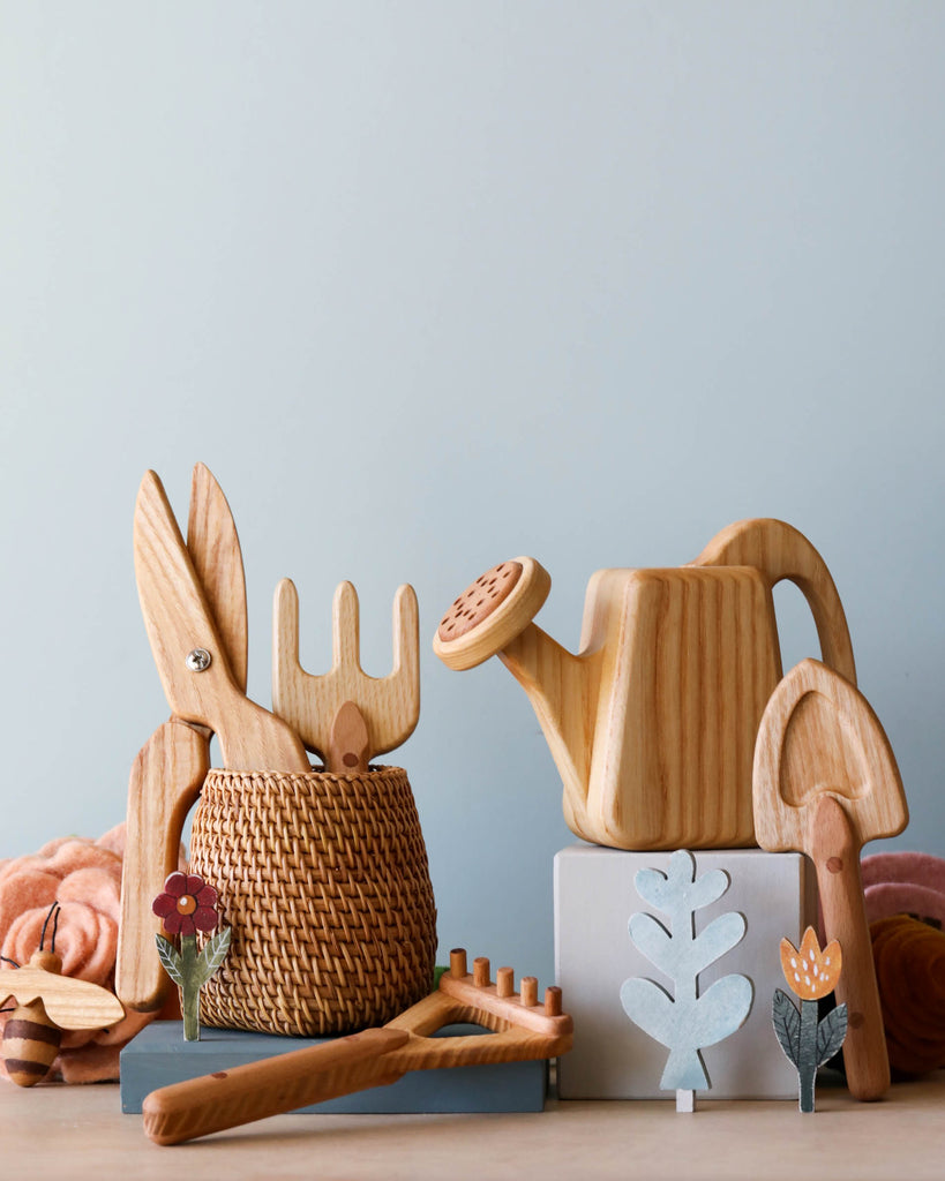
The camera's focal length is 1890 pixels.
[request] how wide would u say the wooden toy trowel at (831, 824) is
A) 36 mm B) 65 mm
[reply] B) 65 mm
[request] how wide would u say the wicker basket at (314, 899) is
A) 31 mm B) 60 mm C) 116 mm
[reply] C) 116 mm
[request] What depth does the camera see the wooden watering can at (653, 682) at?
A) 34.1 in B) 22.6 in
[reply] A) 34.1 in
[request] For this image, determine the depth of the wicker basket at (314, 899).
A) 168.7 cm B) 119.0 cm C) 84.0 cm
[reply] C) 84.0 cm
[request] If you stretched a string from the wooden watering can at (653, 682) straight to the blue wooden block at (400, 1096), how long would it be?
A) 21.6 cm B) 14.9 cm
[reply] A) 21.6 cm
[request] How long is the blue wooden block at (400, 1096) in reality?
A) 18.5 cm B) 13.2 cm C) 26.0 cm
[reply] A) 18.5 cm
